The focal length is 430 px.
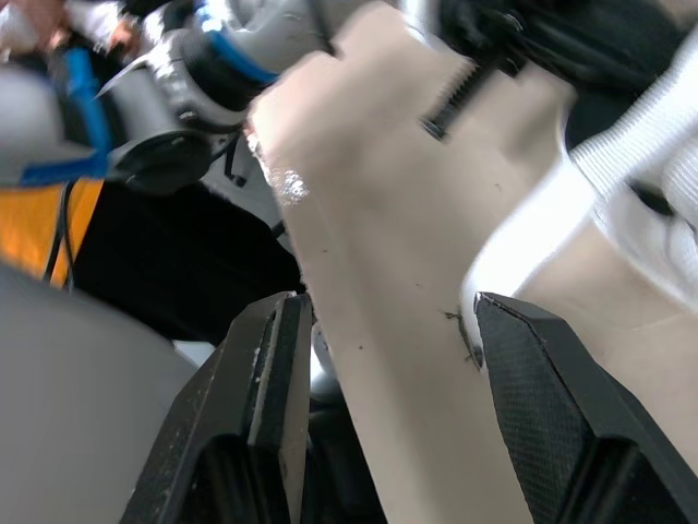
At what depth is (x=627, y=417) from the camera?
0.200 feet

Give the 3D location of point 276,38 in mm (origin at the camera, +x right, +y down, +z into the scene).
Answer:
(-39, -118, 221)

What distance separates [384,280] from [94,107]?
7.79 inches

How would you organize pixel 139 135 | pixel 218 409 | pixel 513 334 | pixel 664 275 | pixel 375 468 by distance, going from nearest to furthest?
1. pixel 218 409
2. pixel 513 334
3. pixel 664 275
4. pixel 375 468
5. pixel 139 135

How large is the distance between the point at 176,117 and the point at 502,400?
0.811ft

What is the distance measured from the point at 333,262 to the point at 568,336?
0.628 ft

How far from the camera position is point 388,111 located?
11.09 inches

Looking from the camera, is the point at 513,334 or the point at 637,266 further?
the point at 637,266

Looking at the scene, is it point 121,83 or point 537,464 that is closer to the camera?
point 537,464

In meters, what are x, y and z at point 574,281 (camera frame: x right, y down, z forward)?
(0.087, 0.006, 0.166)

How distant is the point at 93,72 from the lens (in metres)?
0.26

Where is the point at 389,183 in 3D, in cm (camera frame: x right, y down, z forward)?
(2.3, -4.9, 25.5)

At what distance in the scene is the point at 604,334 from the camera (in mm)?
153

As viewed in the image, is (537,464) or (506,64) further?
(506,64)

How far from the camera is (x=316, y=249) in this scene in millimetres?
274

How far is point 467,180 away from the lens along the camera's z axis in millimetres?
220

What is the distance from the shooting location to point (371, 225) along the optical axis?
0.25 m

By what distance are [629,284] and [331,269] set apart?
0.15 m

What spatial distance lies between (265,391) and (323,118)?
29.5 cm

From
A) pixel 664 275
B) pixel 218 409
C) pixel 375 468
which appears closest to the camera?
pixel 218 409

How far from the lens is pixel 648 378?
140 mm

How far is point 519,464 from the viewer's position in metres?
0.08

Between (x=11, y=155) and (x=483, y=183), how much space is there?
24.6 cm
